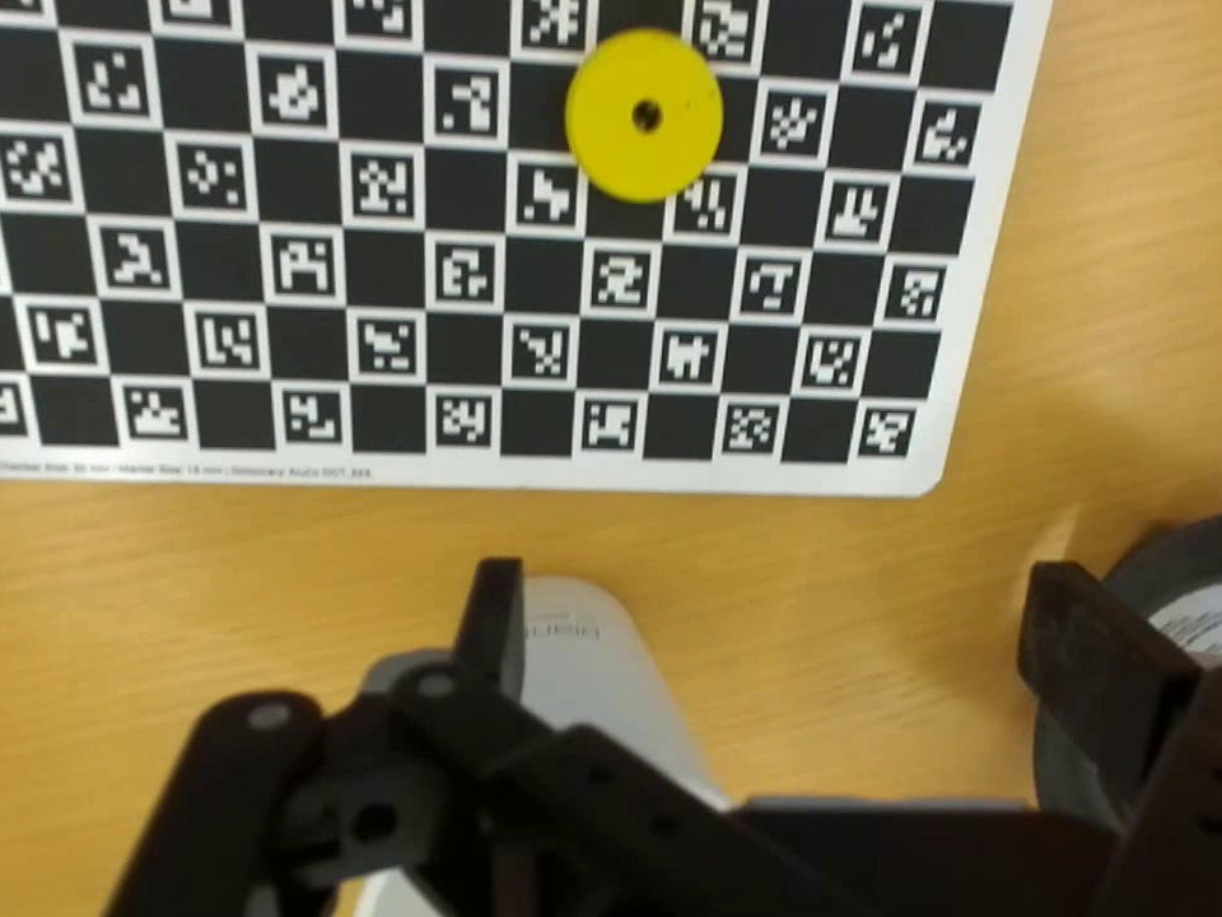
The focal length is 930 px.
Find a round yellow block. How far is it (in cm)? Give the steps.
Location: (644, 93)
Edges: (587, 172), (701, 58)
Apparent size = sqrt((701 - 587)^2 + (172 - 58)^2) = 161 px
True size: about 3.6 cm
Depth = focal length * true size / apparent size = 930 * 3.6 / 161 = 20.8 cm
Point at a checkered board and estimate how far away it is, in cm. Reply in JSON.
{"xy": [209, 240], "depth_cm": 22.8}
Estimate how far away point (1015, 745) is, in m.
0.32
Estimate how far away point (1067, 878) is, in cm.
8.6
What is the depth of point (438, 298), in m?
0.24
